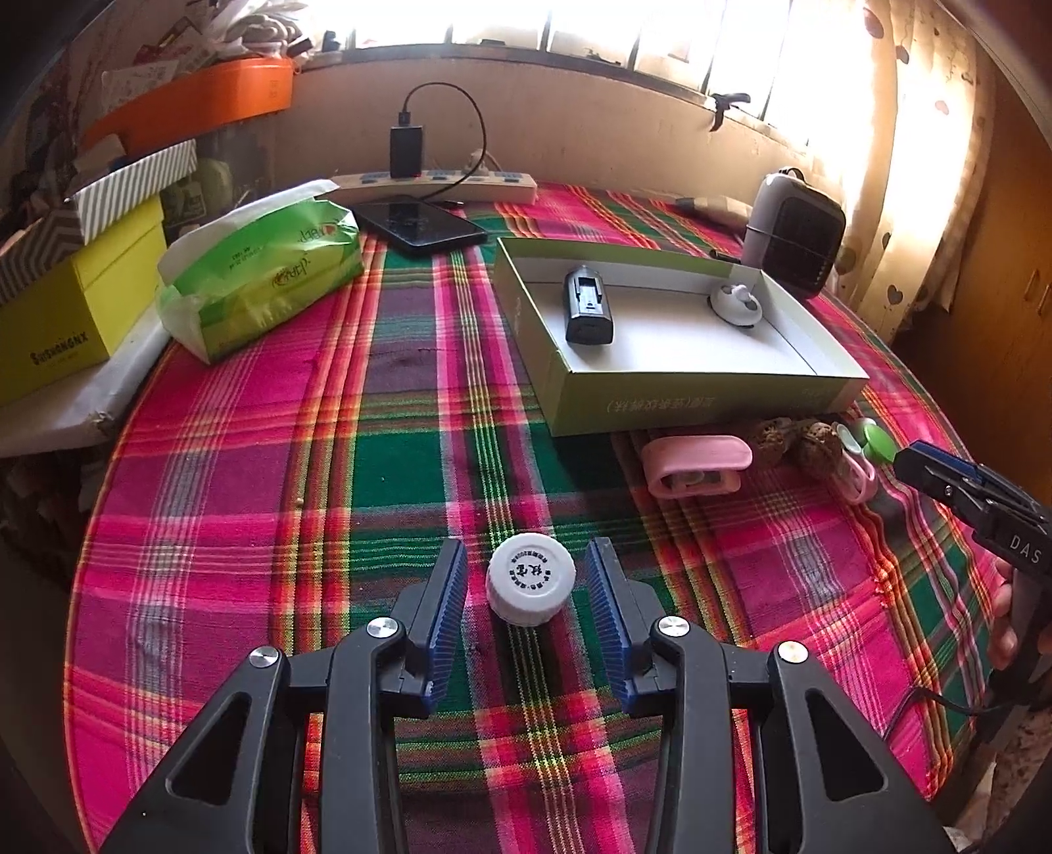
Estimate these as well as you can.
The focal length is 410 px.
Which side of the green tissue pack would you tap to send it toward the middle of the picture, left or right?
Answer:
Left.
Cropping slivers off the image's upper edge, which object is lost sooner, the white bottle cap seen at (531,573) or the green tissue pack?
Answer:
The green tissue pack.
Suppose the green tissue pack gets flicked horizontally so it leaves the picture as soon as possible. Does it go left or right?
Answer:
Left.
